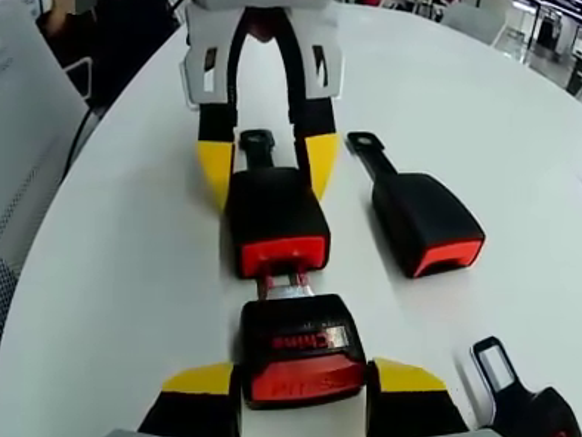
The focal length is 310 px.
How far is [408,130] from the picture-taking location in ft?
1.00

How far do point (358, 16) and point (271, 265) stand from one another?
992 mm

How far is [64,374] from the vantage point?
0.11 m

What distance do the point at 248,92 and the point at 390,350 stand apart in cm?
32.7

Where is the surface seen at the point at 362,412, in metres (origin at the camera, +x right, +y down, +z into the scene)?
(0.032, 0.086, 0.117)

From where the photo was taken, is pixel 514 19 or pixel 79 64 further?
pixel 514 19

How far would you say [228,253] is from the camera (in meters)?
0.18

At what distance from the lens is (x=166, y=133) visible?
284 mm

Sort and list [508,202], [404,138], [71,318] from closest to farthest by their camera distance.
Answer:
[71,318] < [508,202] < [404,138]

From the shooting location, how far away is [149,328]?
14.1cm

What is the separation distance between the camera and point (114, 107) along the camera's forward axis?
341mm

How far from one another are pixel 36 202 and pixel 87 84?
1.45 meters

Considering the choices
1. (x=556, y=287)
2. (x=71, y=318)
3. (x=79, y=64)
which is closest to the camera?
(x=71, y=318)

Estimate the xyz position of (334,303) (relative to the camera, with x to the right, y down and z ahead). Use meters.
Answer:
(0.019, 0.037, 0.132)

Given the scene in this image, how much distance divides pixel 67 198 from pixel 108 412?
18.2cm

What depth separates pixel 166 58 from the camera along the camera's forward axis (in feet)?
1.60

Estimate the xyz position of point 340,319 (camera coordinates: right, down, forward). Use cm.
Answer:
(2.1, 4.2, 12.5)

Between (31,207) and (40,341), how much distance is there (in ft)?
0.44

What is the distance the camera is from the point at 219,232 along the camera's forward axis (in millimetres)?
192

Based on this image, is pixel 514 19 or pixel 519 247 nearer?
pixel 519 247

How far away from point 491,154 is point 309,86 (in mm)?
240

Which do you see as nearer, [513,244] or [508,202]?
[513,244]

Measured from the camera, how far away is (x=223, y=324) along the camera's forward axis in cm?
14.7
